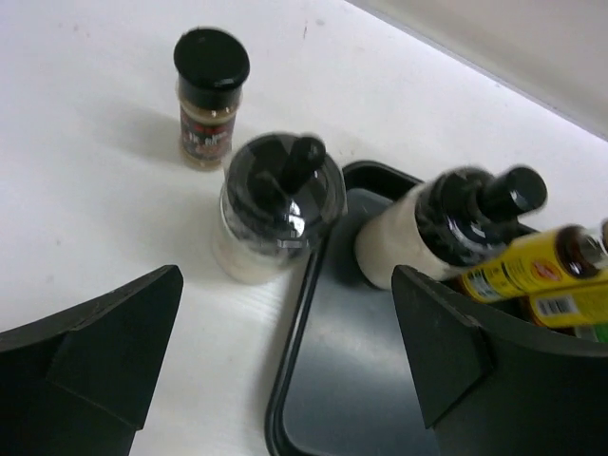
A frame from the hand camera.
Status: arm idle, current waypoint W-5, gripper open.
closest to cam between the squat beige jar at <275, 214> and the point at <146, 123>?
Should be the squat beige jar at <275, 214>.

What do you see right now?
I see a small black-lidded spice jar and a clear-topped container on a white surface, next to a dark tray holding another container and some yellow bottles, with my dark gripper fingers in the foreground.

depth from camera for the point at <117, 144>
About 27.8 centimetres from the camera.

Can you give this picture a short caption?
Jars and bottles on a white surface and a dark tray, seen from between gripper fingers.

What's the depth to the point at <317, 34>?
Depth: 36.4 centimetres.

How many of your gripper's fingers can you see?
Two gripper fingers are visible.

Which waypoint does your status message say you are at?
Waypoint W-5.

